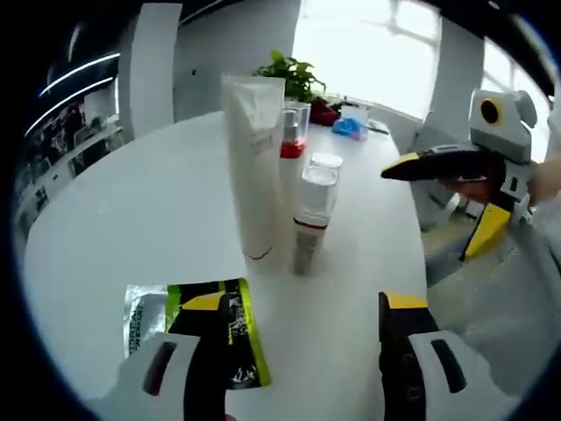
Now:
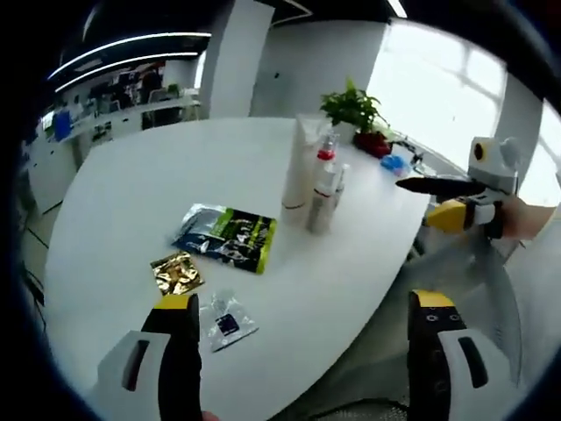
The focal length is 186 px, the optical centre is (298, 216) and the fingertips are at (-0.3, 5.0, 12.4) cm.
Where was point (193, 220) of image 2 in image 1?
[135, 325]
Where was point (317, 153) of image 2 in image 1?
[280, 148]
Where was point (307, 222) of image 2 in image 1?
[292, 265]
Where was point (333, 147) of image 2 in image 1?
[301, 131]
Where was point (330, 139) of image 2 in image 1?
[293, 116]
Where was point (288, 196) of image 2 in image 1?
[249, 242]
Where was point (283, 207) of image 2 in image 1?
[248, 257]
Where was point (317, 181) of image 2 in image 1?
[296, 202]
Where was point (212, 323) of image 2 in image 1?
out of view
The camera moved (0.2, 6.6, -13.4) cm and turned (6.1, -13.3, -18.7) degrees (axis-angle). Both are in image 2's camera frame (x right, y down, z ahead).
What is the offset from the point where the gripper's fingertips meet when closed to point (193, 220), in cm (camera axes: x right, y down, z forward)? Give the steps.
Match in image 1: (135, 325)
Lens distortion: too large to triangulate
Estimated depth ~ 27.8 cm
Right of the camera ~ -17.8 cm
Down from the camera ~ 0.7 cm
Offset = (right, down, depth) - fingertips = (-17.8, 0.7, 27.8) - (-0.3, 5.0, 12.4) = (-17.5, -4.3, 15.4) cm
Between the fingers? no
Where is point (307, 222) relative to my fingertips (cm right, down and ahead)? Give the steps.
Match in image 1: (292, 265)
Lens distortion: small
With the camera's turn undone = (292, 265) rotated by (-6.1, 13.3, 18.7) degrees = (316, 290)
Shift in y = 290 - 222 = 68 px
Pixels from centre = 290 - 216 = 74 px
Depth = (focal length * move down - pixels from centre * move ahead) / shift = (186 * 6.6 - 74 * (-13.4)) / 68 = (1227.6 - (-991.6)) / 68 = 2219.2 / 68 = 32.6 cm
Right of the camera = (x - centre x) * depth / focal length = (307 - 298) * 32.6 / 186 = 1.6 cm
Down from the camera = (y - centre y) * depth / focal length = (222 - 216) * 32.6 / 186 = 1.1 cm
Offset = (right, down, depth) - fingertips = (1.6, 1.1, 32.6) - (-0.3, 5.0, 12.4) = (1.9, -3.9, 20.2) cm
Between the fingers? no
